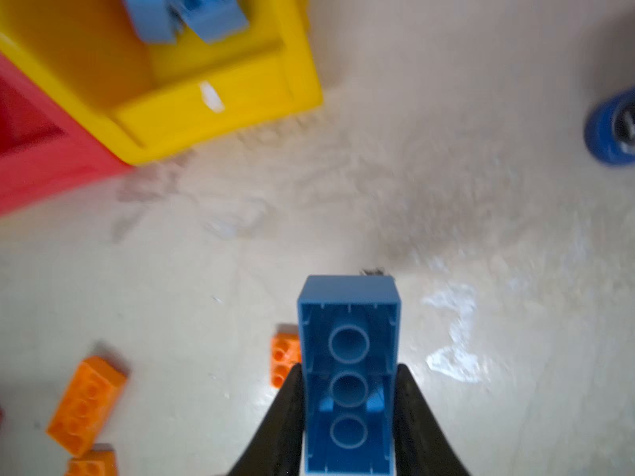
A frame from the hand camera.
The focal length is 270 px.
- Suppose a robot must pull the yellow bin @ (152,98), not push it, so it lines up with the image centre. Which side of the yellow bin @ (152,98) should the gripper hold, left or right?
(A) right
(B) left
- (A) right
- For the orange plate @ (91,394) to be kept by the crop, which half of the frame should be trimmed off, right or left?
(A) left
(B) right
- (B) right
